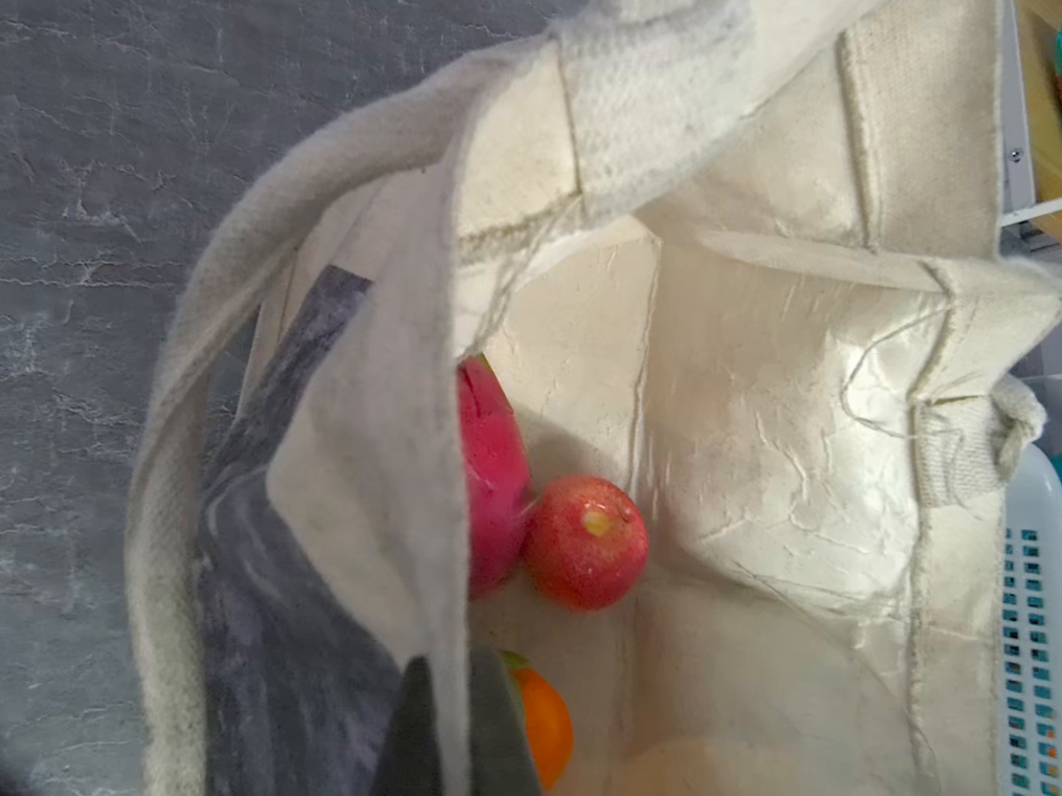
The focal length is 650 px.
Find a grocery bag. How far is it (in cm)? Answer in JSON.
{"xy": [687, 334], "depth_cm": 33.2}
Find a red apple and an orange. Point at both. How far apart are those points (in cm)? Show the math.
Red apple: pixel (585, 545), depth: about 30.6 cm
Orange: pixel (546, 713), depth: about 28.7 cm
Difference in the image plane: about 6.7 cm
Depth difference = 30.6 - 28.7 = 1.9 cm
Distance = sqrt(difference in the image plane^2 + depth difference^2) = sqrt(6.7^2 + 1.9^2) = 7.0 cm
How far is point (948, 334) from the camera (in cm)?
22.4
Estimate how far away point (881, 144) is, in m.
0.18
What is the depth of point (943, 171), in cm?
18.2
